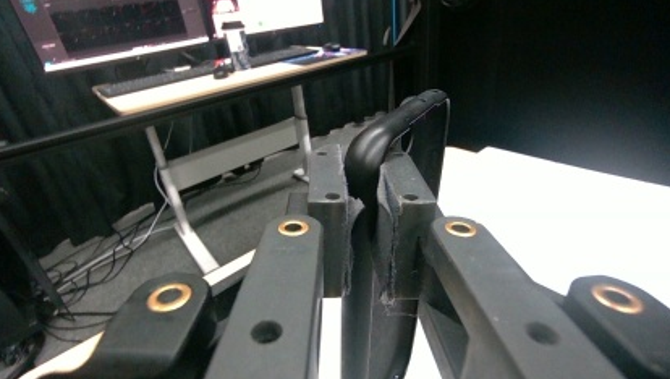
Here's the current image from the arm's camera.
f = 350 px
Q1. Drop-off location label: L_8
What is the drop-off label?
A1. The drop-off label is L_8.

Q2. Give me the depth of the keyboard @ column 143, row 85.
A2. roughly 128.1 centimetres

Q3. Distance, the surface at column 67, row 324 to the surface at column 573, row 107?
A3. roughly 198.4 centimetres

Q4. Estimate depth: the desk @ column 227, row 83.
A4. roughly 118.1 centimetres

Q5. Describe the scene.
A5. A dark gripper with brass-coloured rings holds a black object with a curved top over a white surface. Behind it is a desk with lit screens, a keyboard and a bottle or cup. Dark curtains hang in the background and cables lie on the grey floor.

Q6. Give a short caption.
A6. Gripper holding a black curved object

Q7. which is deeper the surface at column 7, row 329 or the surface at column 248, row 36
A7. the surface at column 248, row 36

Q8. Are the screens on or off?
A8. The screens are on.

